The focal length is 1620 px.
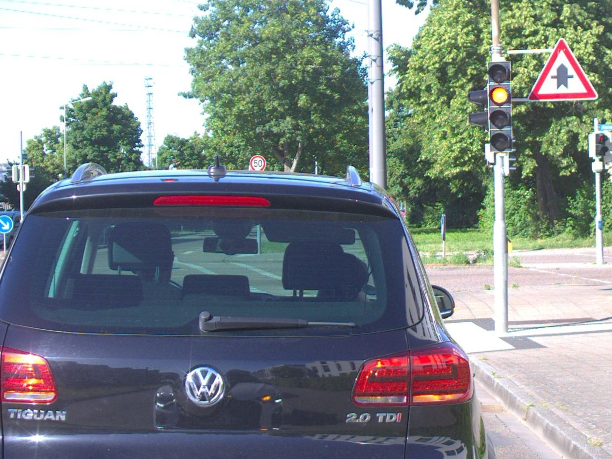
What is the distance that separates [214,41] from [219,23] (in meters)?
3.04

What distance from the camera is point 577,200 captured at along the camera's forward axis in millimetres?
57580

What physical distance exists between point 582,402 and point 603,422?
1.13m

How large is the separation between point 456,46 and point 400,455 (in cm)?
4448

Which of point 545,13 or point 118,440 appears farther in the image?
point 545,13

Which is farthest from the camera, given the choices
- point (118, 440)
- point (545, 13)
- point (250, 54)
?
point (250, 54)

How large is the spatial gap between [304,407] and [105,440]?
0.58 m

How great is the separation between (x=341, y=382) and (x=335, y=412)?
11 centimetres

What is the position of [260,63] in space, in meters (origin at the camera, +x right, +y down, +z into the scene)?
(-1.86, -6.69, 66.02)

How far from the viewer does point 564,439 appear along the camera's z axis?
1080 centimetres

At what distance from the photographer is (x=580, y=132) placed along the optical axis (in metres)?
48.6

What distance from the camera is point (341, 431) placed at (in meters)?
4.66

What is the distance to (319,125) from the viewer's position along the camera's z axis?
3074 inches

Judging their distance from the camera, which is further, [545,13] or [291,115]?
[291,115]

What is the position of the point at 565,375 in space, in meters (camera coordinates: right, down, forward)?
(2.26, 1.26, 14.11)

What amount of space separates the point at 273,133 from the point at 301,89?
240cm

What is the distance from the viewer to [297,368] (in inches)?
183

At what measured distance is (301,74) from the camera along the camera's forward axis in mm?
66574

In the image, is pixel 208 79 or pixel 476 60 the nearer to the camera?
pixel 476 60

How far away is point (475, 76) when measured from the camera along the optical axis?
49.1 m

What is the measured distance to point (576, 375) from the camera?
14.1m

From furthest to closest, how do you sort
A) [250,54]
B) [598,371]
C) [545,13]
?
[250,54] > [545,13] > [598,371]

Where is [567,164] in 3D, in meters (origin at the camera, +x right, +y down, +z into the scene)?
(8.63, -2.15, 53.57)
